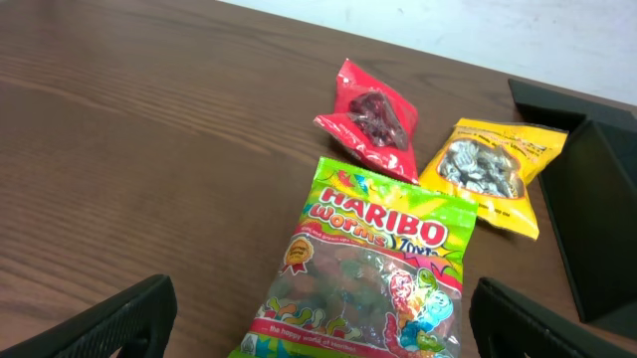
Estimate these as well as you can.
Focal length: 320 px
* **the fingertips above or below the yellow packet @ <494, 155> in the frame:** Below
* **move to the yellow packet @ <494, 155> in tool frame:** Right 172mm, down 47mm, forward 228mm
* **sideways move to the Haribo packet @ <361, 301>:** Right 27mm
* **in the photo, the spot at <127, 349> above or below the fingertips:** Below
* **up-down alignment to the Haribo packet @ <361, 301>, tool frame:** Down 94mm
